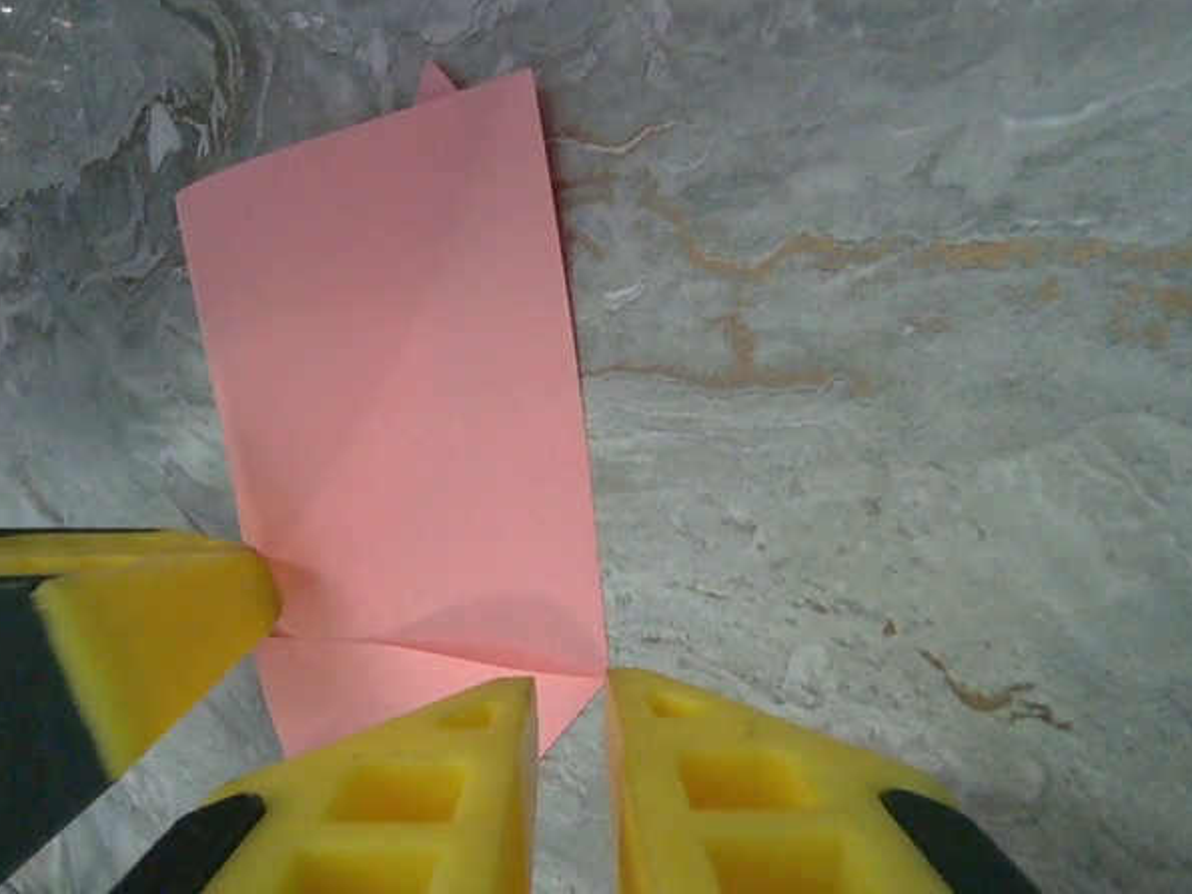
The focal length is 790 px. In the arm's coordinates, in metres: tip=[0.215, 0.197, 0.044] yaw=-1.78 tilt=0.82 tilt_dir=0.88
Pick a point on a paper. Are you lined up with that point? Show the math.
Paper: at (375, 267)
Going straight down, the gripper lands at: (714, 637)
Offset right in the image ≈ -0.070 m
Offset up in the image ≈ 0.059 m
Image right, in the arm's axes = (cos(yaw), sin(yaw)) = (cos(-1.78), sin(-1.78)) = (-0.208, -0.978)
Image up, in the arm's axes = (-sin(yaw), cos(yaw)) = (0.978, -0.208)
Move = offset right · image right + offset up · image up = -0.070 · (-0.208, -0.978) + 0.059 · (0.978, -0.208) = (0.072, 0.056) m
Goal = tip + move = (0.215, 0.197) + (0.072, 0.056) = (0.287, 0.253) m
Distance to move = √(0.072² + 0.056²) = 0.091 m
Lined up (within 0.02 m)? 0.091 ≥ 0.02, so no
